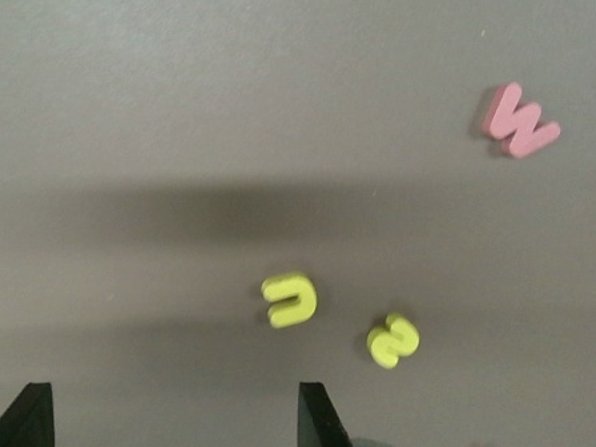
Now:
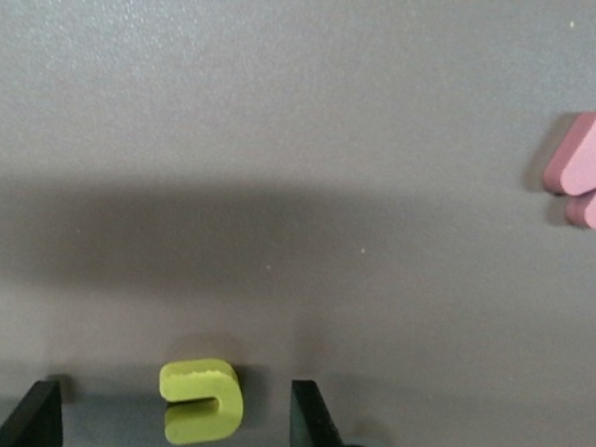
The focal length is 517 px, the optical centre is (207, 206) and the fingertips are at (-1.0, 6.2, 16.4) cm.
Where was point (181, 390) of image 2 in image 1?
[277, 293]
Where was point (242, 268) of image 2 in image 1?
[303, 214]
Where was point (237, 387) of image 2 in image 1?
[311, 288]
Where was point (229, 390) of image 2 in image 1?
[306, 290]
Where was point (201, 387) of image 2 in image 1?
[289, 290]
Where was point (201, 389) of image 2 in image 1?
[289, 290]
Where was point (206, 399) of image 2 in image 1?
[292, 297]
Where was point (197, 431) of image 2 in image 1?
[289, 317]
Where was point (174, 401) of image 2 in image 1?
[273, 301]
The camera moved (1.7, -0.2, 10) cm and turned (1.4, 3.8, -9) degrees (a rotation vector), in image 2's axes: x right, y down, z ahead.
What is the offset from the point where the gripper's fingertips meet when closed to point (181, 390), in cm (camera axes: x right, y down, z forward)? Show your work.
Match in image 1: (277, 293)
Lens distortion: small
With the camera's turn undone = (277, 293) rotated by (-1.4, -3.8, 9) degrees = (227, 313)
Disparity in y = 313 − 390 = -77 px
Pixels from centre = 313 − 206 = 107 px
Depth = (focal length × move down − pixels from centre × move ahead) / disparity = (517 × (-0.2) − 107 × 10) / (-77) = (-103.4 − 1070) / (-77) = -1173.4 / (-77) = 15.2 cm
Right of the camera = (x − centre x) × depth / focal length = (181 − 207) × 15.2 / 517 = -0.8 cm
Down from the camera = (y − centre y) × depth / focal length = (390 − 206) × 15.2 / 517 = 5.4 cm
From the fingertips = (right, down, depth) − fingertips = (-0.8, 5.4, 15.2) − (-1.0, 6.2, 16.4) = (0.2, -0.8, -1.2) cm
Between the fingers? yes
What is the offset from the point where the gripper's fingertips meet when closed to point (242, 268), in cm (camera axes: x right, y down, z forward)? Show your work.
Match in image 1: (303, 214)
Lens distortion: small
With the camera's turn undone = (303, 214) rotated by (-1.4, -3.8, 9) degrees = (265, 239)
Disparity in y = 239 − 268 = -29 px
Pixels from centre = 239 − 206 = 33 px
Depth = (focal length × move down − pixels from centre × move ahead) / disparity = (517 × (-0.2) − 33 × 10) / (-29) = (-103.4 − 330) / (-29) = -433.4 / (-29) = 14.9 cm
Right of the camera = (x − centre x) × depth / focal length = (242 − 207) × 14.9 / 517 = 1.0 cm
Down from the camera = (y − centre y) × depth / focal length = (268 − 206) × 14.9 / 517 = 1.8 cm
From the fingertips = (right, down, depth) − fingertips = (1.0, 1.8, 14.9) − (-1.0, 6.2, 16.4) = (2.0, -4.4, -1.5) cm
Between the fingers? no
